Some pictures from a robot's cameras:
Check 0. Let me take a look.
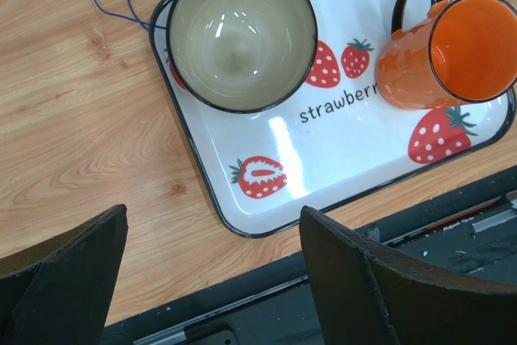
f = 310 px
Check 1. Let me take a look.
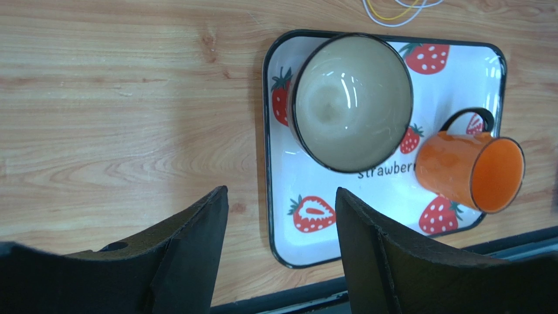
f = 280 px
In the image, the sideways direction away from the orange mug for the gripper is left.
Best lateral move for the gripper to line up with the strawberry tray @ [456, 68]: right.
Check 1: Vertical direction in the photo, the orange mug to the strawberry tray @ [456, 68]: up.
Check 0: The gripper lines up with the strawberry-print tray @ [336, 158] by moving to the right.
